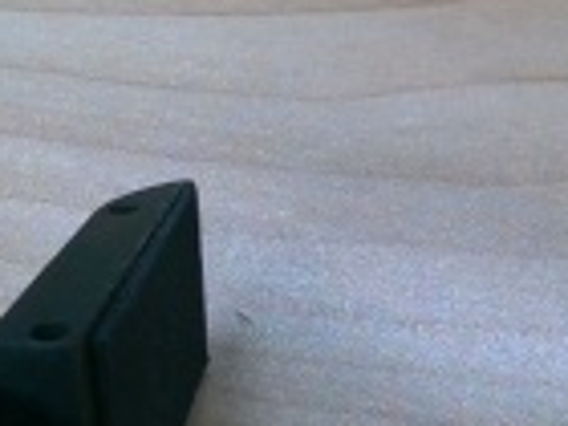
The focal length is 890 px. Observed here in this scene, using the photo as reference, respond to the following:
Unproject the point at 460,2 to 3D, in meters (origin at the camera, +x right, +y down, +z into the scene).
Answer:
(0.027, -0.032, 0.134)

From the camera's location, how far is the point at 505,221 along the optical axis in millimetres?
114

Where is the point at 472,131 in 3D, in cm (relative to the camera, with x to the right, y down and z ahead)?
(2.7, -1.1, 12.2)

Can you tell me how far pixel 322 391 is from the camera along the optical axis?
0.11 metres

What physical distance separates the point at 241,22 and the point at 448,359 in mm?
61

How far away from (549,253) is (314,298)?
0.102 ft

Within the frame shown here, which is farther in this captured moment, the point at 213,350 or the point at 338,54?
the point at 338,54

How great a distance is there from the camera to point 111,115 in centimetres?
12.9

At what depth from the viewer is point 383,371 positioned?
106mm

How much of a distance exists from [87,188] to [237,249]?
23mm

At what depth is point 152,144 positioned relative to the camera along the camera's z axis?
0.412ft

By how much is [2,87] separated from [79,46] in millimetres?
12

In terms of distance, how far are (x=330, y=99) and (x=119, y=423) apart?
68mm

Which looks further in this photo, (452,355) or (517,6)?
(517,6)

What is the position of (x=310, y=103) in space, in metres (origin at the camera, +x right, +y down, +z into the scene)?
(0.004, -0.016, 0.127)

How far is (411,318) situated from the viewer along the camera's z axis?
0.11 metres

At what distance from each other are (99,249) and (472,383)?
4.9 cm

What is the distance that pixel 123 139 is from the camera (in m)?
0.13

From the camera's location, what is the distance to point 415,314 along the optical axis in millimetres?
109

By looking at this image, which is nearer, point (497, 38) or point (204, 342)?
point (204, 342)

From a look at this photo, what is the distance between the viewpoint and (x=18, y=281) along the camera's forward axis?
0.384 feet
